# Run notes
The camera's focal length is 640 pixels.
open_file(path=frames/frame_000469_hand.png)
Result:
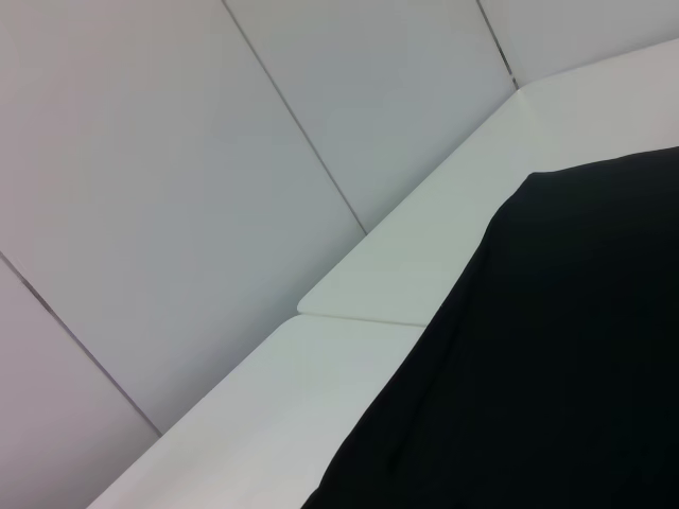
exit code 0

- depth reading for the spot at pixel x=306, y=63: 0.873 m.
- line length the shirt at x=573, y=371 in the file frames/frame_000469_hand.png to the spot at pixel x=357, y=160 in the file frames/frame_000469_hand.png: 0.545 m.
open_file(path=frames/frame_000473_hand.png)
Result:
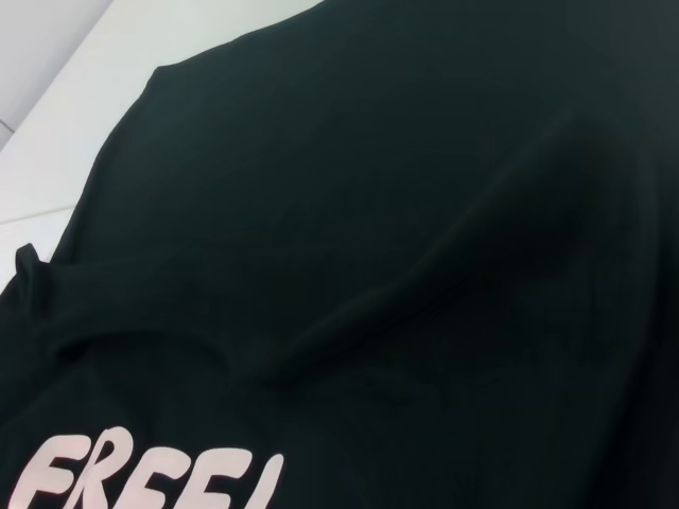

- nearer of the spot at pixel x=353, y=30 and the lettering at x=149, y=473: The lettering at x=149, y=473.
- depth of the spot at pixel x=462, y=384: 0.268 m.
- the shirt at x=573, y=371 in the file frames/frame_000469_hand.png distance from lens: 0.459 m.
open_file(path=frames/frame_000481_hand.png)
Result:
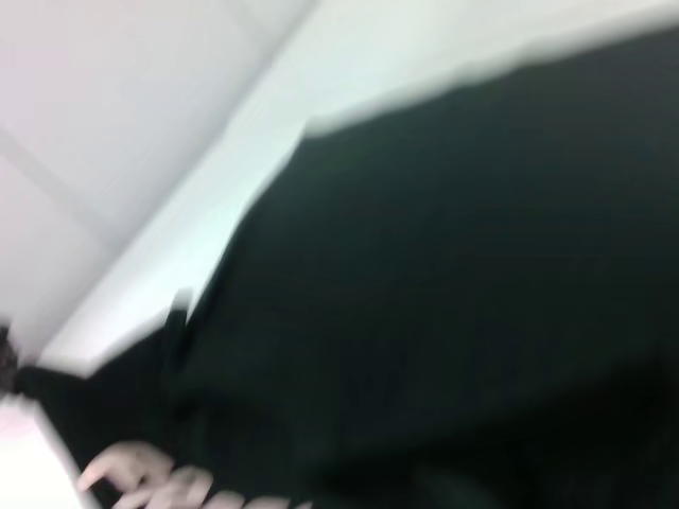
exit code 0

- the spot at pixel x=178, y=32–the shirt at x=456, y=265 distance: 0.629 m.
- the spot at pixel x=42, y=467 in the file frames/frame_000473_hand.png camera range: 0.377 m.
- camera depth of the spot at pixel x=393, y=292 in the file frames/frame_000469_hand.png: 0.724 m.
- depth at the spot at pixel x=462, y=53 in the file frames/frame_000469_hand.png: 1.014 m.
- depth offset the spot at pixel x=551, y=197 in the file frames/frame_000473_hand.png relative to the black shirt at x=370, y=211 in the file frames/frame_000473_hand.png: -0.073 m.
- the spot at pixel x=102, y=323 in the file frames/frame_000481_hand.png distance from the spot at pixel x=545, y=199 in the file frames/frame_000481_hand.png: 0.563 m.
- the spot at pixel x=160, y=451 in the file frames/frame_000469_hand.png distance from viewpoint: 0.725 m.
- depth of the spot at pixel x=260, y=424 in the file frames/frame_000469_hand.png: 0.647 m.
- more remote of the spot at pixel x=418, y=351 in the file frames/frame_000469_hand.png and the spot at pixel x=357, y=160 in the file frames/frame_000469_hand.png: The spot at pixel x=357, y=160 in the file frames/frame_000469_hand.png.
